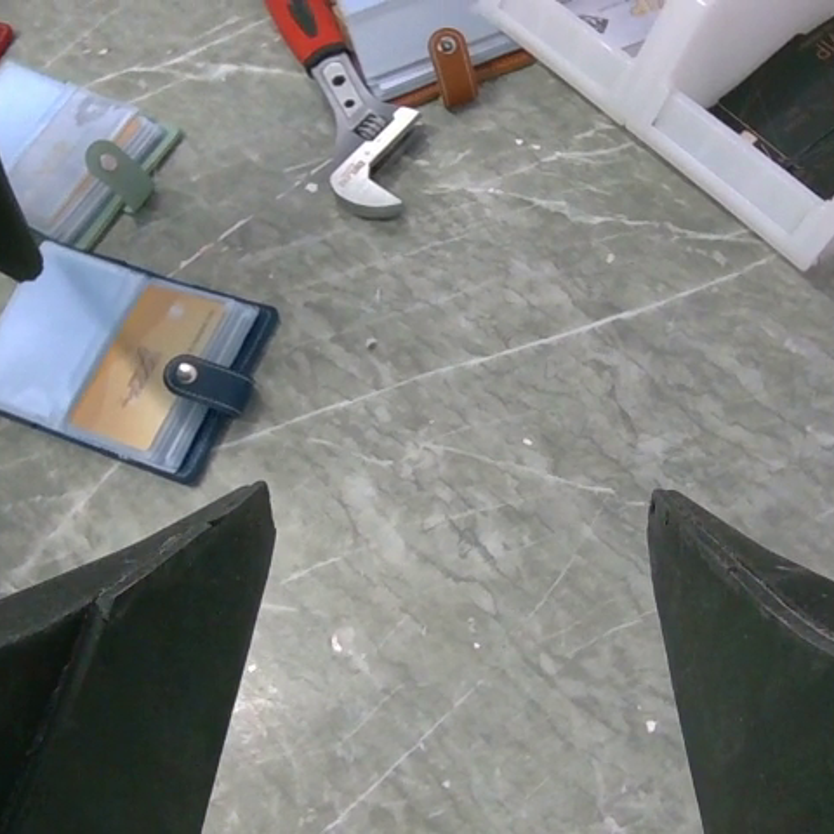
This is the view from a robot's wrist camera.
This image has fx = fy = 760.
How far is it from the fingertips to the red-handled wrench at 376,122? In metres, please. 0.340m
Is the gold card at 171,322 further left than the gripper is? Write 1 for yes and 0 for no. 1
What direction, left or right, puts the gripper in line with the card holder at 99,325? left
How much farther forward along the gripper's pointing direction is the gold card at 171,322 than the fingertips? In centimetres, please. 20.9cm
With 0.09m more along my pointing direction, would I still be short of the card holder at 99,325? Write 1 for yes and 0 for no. 1
